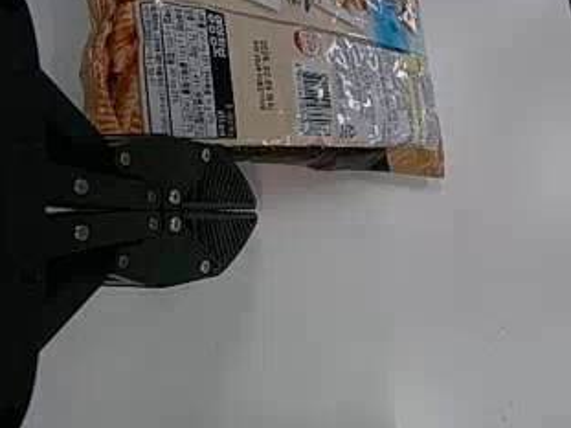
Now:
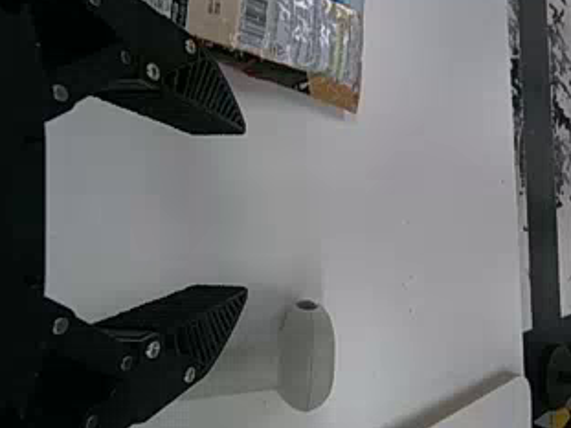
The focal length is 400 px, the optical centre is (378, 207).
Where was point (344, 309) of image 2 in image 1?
out of view
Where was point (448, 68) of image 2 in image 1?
[527, 128]
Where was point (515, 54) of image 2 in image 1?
hidden
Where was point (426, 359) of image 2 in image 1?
out of view
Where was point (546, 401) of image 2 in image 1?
out of view
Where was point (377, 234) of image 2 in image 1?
[463, 349]
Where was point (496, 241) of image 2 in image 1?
out of view
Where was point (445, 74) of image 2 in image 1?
[523, 134]
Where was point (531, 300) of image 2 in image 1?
out of view
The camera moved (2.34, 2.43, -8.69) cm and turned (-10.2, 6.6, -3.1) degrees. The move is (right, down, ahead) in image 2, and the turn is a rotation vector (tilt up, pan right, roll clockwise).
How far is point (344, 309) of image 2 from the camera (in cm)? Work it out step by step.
Match in image 1: out of view, so can't triangulate
Estimated depth ≈ 35.2 cm
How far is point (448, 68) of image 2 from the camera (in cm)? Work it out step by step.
Match in image 1: (527, 128)
Lens distortion: small
Corrected for the turn = (527, 128) rotated by (10.2, -6.6, 3.1) degrees = (488, 62)
Parallax in x = 488 - 448 = 40 px
Pixels from centre = 488 - 378 = 110 px
Depth = (focal length * move right - pixels from centre * move ahead) / parallax = (400 * 2.34 - 110 * (-8.69)) / 40 = (936 - (-955.9)) / 40 = 1891.9 / 40 = 47.3 cm
